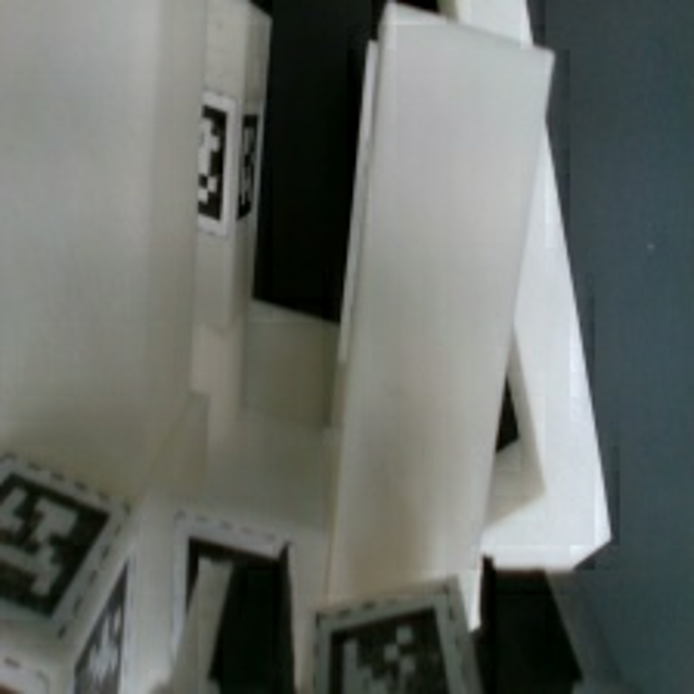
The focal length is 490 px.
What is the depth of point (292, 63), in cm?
18.0
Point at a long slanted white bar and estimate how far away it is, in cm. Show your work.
Position in the image: (450, 178)
Endpoints: (359, 301), (512, 318)
Size in pixels = √((512 - 359)² + (318 - 301)²) = 154 px
Actual size ≈ 2.8 cm
Distance = focal length × actual size / size in pixels = 490 × 2.8 / 154 = 8.9 cm
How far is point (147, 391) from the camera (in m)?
0.10
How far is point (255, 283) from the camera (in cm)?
19.1
